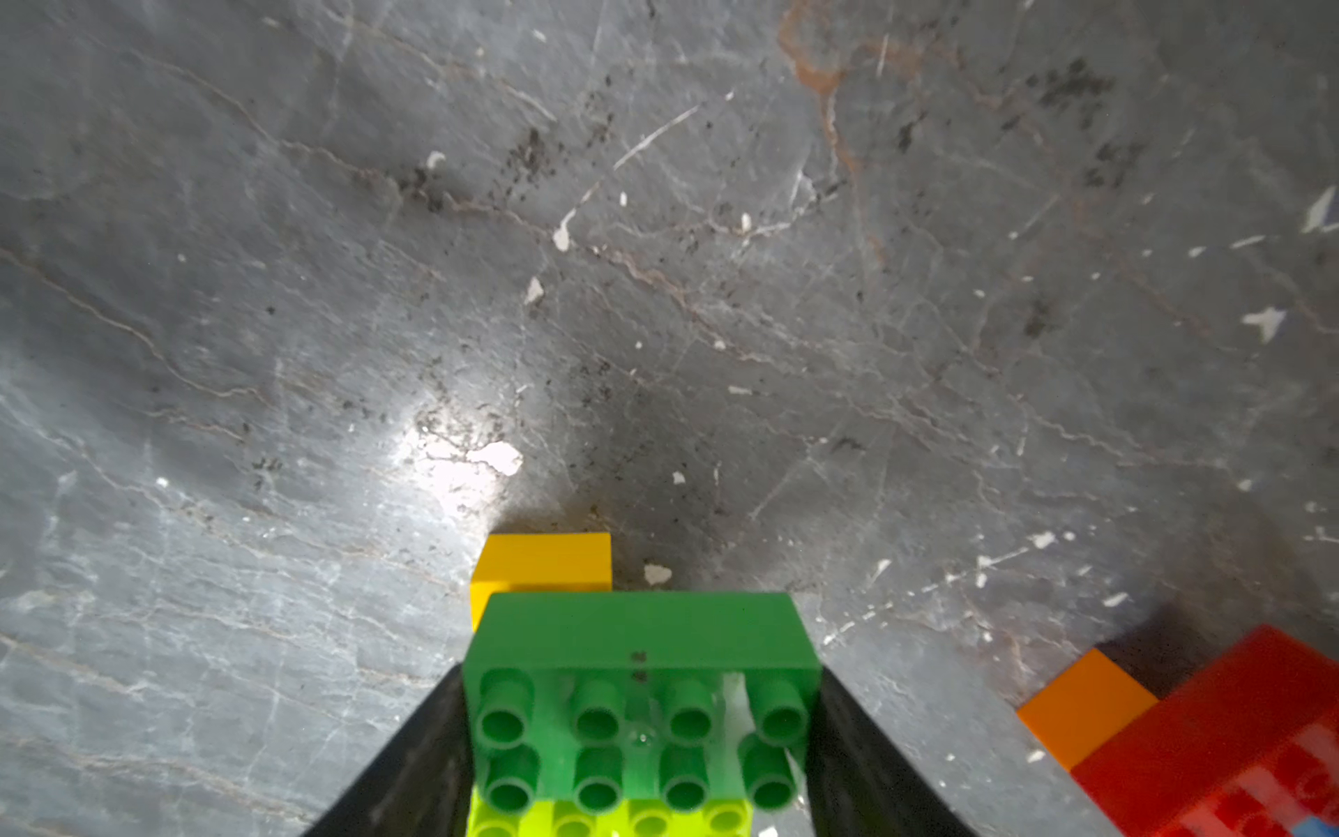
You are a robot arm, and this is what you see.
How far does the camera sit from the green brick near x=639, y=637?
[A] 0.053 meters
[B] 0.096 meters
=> [B]
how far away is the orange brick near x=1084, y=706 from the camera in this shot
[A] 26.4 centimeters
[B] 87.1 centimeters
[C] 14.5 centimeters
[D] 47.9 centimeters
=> [C]
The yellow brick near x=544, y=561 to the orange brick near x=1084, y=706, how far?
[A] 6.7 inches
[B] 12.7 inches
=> [A]
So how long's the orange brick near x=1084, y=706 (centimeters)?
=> 3.2 centimeters
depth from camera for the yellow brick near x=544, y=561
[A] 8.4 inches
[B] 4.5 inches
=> [B]
